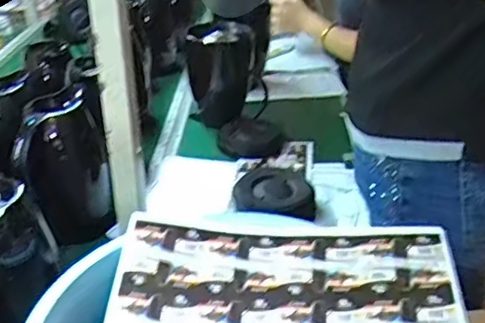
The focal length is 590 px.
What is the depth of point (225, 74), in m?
1.126
